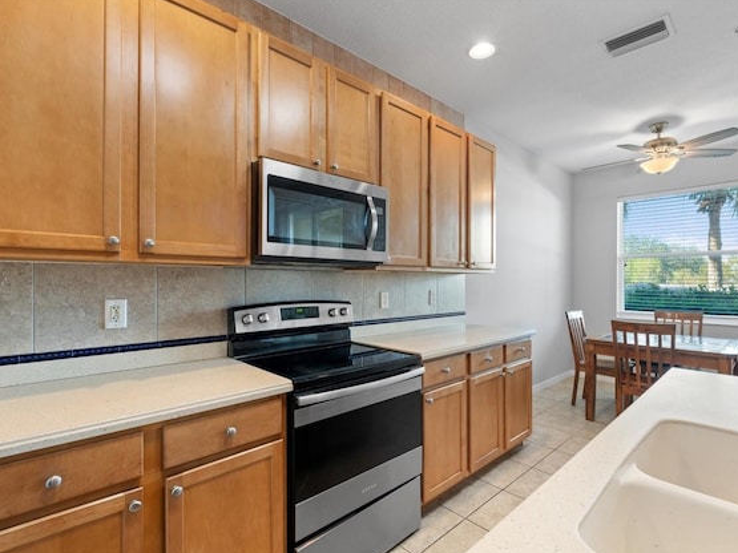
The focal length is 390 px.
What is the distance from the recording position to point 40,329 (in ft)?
4.69

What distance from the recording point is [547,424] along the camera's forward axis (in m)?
3.41

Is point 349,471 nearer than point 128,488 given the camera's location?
No

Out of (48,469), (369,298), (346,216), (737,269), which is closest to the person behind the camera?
(48,469)

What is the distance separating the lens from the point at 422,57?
252cm

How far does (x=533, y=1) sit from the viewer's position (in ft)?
6.53

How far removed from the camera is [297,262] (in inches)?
71.5

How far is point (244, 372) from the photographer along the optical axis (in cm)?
158

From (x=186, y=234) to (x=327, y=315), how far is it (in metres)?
0.94

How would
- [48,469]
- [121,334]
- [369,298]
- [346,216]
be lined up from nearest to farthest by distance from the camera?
[48,469] < [121,334] < [346,216] < [369,298]

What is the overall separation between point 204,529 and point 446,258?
6.41 ft

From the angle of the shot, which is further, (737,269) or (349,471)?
(737,269)

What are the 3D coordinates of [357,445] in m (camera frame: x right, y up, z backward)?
(-0.05, -0.72, -1.67)

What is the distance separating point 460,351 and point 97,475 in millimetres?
1722

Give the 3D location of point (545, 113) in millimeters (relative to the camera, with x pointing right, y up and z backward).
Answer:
(1514, 1393, -3352)

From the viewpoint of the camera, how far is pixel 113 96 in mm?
1324

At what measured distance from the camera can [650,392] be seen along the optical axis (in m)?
1.29

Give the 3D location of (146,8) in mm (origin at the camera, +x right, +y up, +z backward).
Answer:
(-786, 949, -1402)

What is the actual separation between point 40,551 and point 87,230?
2.93ft

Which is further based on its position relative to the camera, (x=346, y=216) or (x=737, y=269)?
(x=737, y=269)

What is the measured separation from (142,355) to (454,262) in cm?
190

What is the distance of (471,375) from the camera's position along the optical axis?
232 cm

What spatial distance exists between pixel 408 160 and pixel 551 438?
97.0 inches
